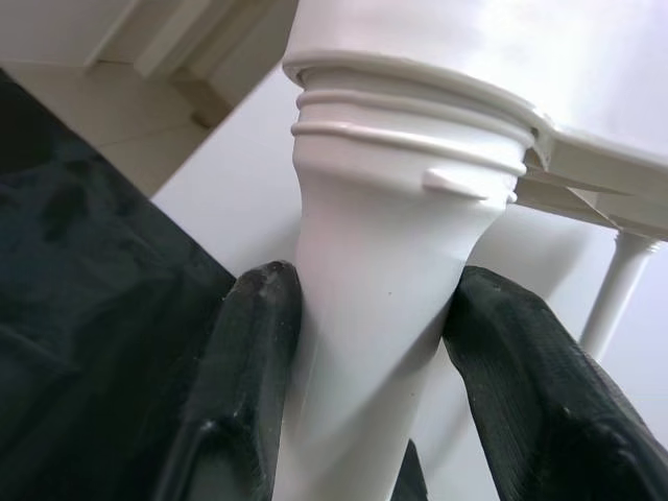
**Question:** camera distance: the surface at (x=496, y=96) less than the surface at (x=363, y=364)?
A: No B: Yes
**Answer:** B

**Question:** Measure the straight-line distance from the surface at (x=386, y=221) to the surface at (x=596, y=20).
A: 0.222 meters B: 0.048 meters C: 0.022 meters D: 0.103 meters
**Answer:** B

**Question:** Please give distance of the surface at (x=496, y=96) from the surface at (x=363, y=364).
A: 0.053 meters B: 0.090 meters
**Answer:** A

